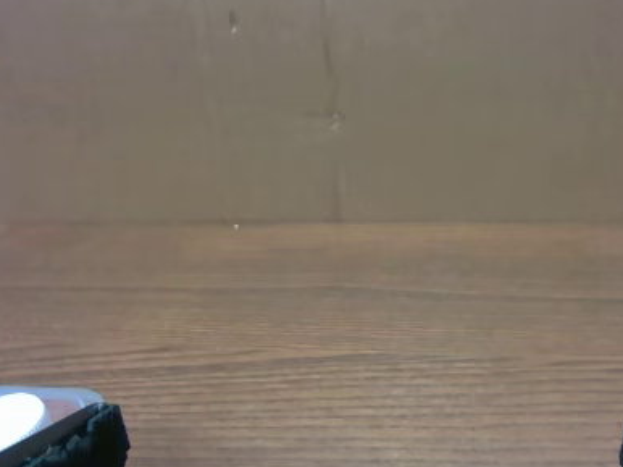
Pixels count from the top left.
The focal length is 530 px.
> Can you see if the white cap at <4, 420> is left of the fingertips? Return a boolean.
true
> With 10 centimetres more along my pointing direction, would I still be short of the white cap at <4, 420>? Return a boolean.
false
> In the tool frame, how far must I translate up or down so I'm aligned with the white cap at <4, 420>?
down by 7.6 centimetres
